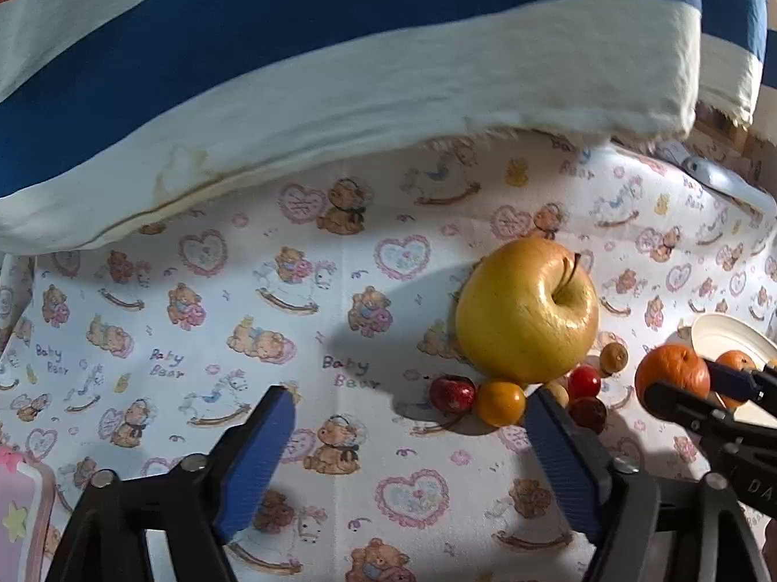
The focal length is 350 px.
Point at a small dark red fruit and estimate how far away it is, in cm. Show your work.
Position in the image: (451, 394)
Endpoints: (429, 392), (475, 396)
Size in the image = √((475 - 429)² + (396 - 392)²) = 46 px
Physical size ≈ 2.6 cm
Depth = focal length × physical size / size in the image = 350 × 2.6 / 46 = 19.8 cm
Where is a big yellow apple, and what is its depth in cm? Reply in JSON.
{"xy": [528, 303], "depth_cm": 17.7}
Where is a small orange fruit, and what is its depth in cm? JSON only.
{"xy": [499, 404], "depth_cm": 18.1}
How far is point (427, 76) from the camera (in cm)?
10.8
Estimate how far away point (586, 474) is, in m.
0.068
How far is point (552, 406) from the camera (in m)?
0.096
